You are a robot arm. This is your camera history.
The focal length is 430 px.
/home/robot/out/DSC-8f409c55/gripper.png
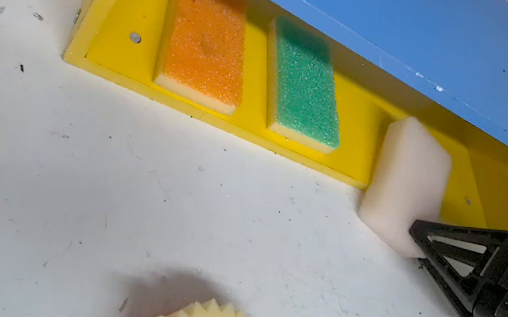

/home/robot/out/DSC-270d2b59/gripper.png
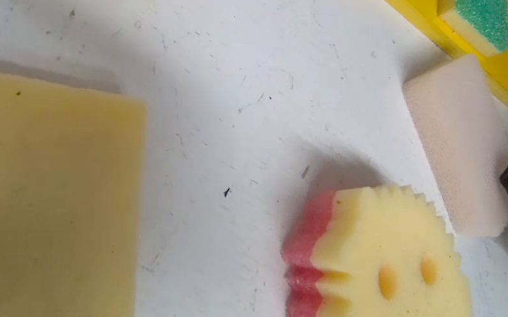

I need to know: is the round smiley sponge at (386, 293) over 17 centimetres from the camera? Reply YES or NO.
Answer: YES.
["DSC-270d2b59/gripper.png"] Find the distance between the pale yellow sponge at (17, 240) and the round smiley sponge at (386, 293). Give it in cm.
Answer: 16.7 centimetres.
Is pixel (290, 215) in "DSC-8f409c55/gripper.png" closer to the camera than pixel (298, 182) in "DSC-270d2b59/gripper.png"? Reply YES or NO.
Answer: NO.
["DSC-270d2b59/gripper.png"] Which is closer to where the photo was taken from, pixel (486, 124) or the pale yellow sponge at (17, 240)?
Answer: The pale yellow sponge at (17, 240).
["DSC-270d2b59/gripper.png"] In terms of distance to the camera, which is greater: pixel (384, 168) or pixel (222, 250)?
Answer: Pixel (384, 168).
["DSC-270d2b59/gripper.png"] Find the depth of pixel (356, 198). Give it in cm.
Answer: 21.8 centimetres.
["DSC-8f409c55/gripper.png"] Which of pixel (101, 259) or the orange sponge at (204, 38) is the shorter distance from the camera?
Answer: Pixel (101, 259).
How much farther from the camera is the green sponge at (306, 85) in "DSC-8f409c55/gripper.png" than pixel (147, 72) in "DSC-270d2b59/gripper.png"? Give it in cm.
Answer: 20.6 centimetres.
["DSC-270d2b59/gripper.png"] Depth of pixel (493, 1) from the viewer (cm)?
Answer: 35.7 centimetres.
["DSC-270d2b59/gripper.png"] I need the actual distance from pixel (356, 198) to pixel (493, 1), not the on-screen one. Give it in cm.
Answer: 24.7 centimetres.
